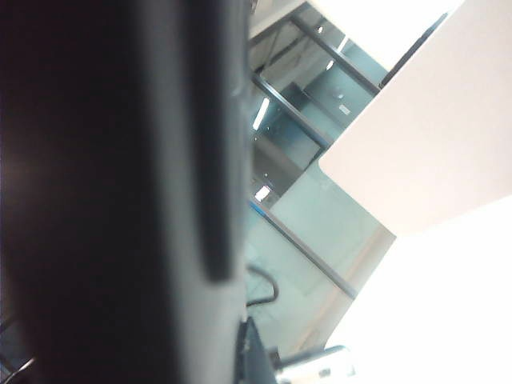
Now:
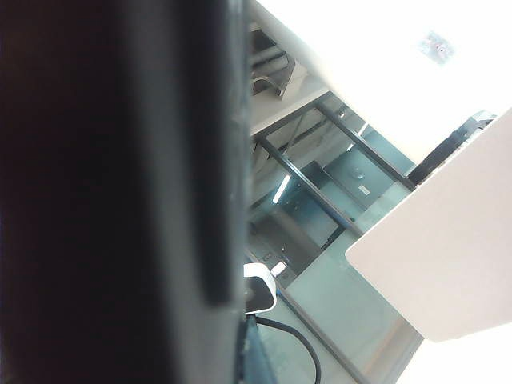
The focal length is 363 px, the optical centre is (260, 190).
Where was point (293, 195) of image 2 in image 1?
[273, 120]
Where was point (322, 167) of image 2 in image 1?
[302, 89]
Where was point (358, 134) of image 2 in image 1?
[338, 50]
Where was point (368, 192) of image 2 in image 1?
[348, 111]
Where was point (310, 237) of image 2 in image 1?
[292, 160]
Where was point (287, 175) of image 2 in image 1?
[266, 98]
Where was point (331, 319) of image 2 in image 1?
[314, 235]
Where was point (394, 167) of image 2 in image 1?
[375, 84]
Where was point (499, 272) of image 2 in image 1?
[463, 163]
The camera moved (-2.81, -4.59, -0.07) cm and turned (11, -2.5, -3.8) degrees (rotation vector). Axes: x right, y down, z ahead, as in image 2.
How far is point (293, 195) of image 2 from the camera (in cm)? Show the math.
Same point in image 1: (273, 120)
Lens distortion: small
With the camera's turn undone = (273, 120) rotated by (-11, 2.5, 3.8) degrees = (291, 192)
Disparity in y = 192 - 195 = -3 px, too small to triangulate
Depth by eye ≈ 419.8 cm
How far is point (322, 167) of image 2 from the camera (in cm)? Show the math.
Same point in image 1: (302, 89)
Lens distortion: small
With the camera's turn undone = (302, 89) rotated by (-11, 2.5, 3.8) degrees = (321, 164)
Disparity in y = 164 - 167 = -3 px, too small to triangulate
Depth by eye ≈ 450.1 cm
